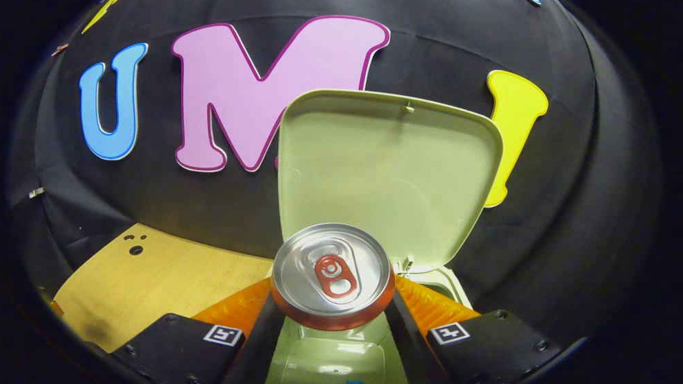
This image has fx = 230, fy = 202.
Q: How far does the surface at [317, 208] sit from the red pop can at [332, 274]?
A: 0.102 meters.
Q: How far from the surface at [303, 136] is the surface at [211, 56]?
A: 0.264 meters.
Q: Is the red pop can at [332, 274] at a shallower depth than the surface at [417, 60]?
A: Yes.
